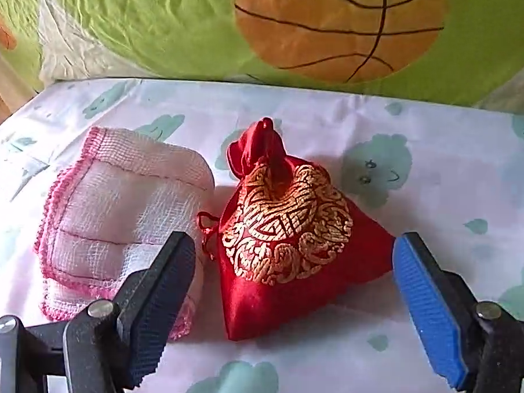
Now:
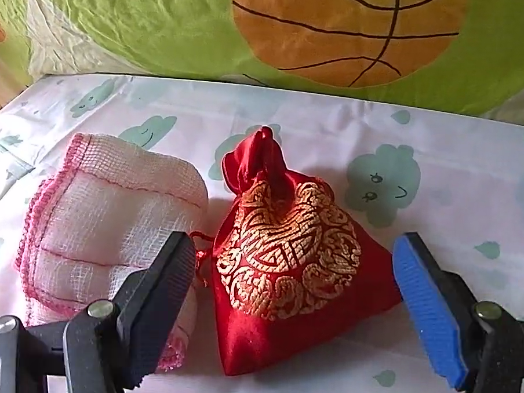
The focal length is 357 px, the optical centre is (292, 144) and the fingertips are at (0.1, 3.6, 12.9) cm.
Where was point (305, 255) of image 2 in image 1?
[301, 224]
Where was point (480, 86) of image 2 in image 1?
[468, 77]
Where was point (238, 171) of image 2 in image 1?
[241, 157]
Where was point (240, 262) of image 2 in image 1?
[243, 234]
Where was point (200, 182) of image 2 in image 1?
[206, 169]
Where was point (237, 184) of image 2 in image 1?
[240, 169]
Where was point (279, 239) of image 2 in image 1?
[277, 212]
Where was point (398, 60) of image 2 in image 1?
[389, 55]
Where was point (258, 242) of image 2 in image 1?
[259, 215]
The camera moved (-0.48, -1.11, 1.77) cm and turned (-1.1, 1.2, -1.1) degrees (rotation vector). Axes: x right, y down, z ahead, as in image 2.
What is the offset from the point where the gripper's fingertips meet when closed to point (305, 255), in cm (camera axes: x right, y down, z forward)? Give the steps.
Match in image 1: (301, 224)
Lens distortion: small
Without the rotation = (301, 224) rotated by (1.1, -1.2, 1.1) degrees = (292, 217)
Shift in y = 217 − 255 = -38 px
Pixels from centre = 217 − 144 = 73 px
Depth = (focal length × move down − pixels from centre × move ahead) ÷ shift = (357 × (-1.11) − 73 × 1.77) ÷ (-38) = (-396.27 − 129.21) ÷ (-38) = -525.48 ÷ (-38) = 13.8 cm
Right of the camera = (x − centre x) × depth ÷ focal length = (305 − 292) × 13.8 ÷ 357 = 0.5 cm
Down from the camera = (y − centre y) × depth ÷ focal length = (255 − 144) × 13.8 ÷ 357 = 4.3 cm
From the fingertips = (right, down, depth) − fingertips = (0.5, 4.3, 13.8) − (0.1, 3.6, 12.9) = (0.4, 0.7, 0.9) cm
Would the fingertips close on that exact spot? maybe
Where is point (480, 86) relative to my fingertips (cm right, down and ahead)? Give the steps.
Match in image 1: (468, 77)
Lens distortion: too large to triangulate
Depth ≈ 22.2 cm
Right of the camera ≈ 13.1 cm
Down from the camera ≈ -4.1 cm
From the fingertips = (right, down, depth) − fingertips = (13.1, -4.1, 22.2) − (0.1, 3.6, 12.9) = (13.0, -7.7, 9.3) cm
Would the fingertips close on that exact spot? no
